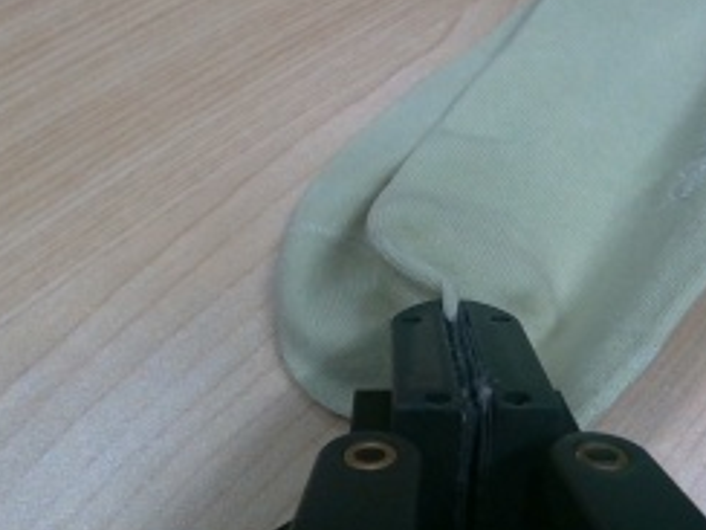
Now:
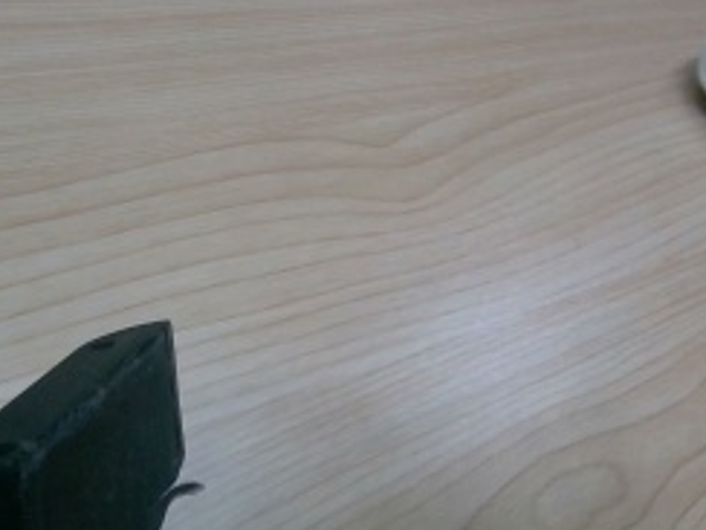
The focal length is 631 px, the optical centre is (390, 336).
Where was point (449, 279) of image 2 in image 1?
out of view
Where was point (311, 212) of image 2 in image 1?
out of view
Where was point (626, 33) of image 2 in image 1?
[143, 109]
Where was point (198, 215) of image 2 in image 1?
out of view
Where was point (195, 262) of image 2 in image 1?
out of view
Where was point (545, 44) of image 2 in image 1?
out of view
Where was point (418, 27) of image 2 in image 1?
out of view
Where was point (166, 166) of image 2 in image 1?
out of view
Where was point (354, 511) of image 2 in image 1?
out of view
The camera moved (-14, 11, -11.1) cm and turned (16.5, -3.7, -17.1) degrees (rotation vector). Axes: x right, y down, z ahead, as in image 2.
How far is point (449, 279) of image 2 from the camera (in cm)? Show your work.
In image 1: out of view, so can't triangulate
Depth by eye ≈ 16.8 cm
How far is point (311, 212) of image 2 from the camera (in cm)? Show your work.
In image 1: out of view, so can't triangulate
Depth by eye ≈ 17.6 cm
